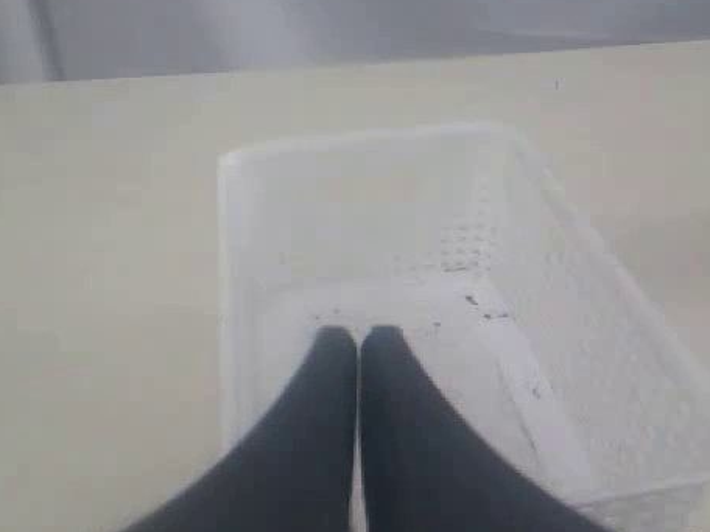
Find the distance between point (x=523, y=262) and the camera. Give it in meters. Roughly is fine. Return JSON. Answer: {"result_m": 0.38}
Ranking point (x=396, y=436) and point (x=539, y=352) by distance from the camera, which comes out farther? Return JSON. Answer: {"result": "point (x=539, y=352)"}
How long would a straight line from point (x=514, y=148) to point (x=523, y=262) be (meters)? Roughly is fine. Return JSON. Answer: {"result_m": 0.06}
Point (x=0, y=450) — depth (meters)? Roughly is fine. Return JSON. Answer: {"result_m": 0.35}
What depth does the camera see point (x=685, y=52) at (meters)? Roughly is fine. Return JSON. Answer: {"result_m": 0.68}
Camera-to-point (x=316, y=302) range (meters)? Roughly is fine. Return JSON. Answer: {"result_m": 0.41}
